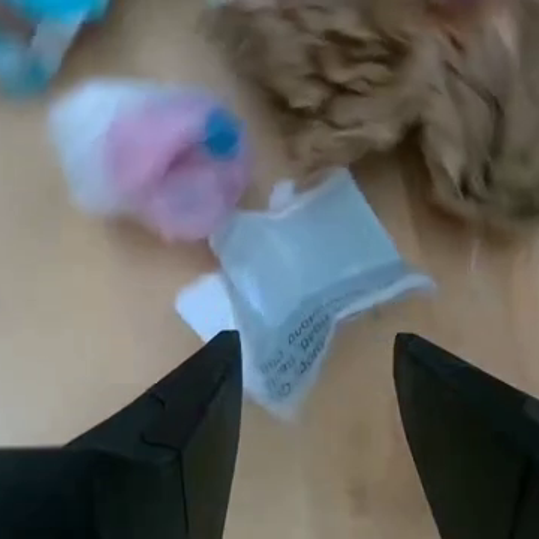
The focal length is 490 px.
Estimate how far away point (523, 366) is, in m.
0.13
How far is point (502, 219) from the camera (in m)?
0.12
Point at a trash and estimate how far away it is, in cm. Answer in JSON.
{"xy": [148, 136], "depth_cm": 11.4}
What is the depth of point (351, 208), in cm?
13.6
